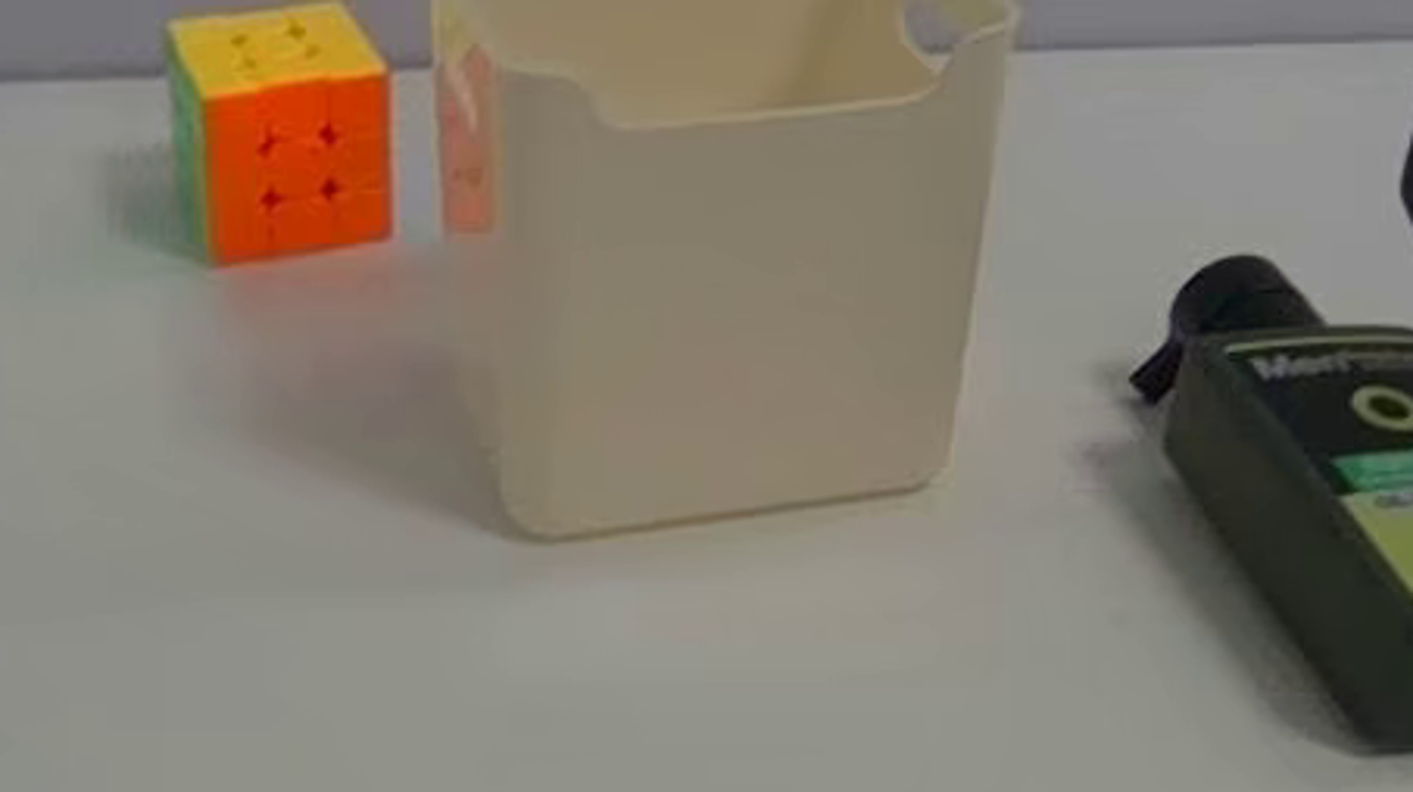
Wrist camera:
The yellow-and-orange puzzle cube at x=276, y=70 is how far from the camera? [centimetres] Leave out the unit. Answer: 57.6
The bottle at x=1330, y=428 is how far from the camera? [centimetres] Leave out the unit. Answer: 43.7
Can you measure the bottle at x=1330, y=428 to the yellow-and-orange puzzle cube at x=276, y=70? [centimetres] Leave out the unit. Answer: 29.4
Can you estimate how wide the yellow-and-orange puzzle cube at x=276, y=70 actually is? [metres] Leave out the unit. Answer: 0.061
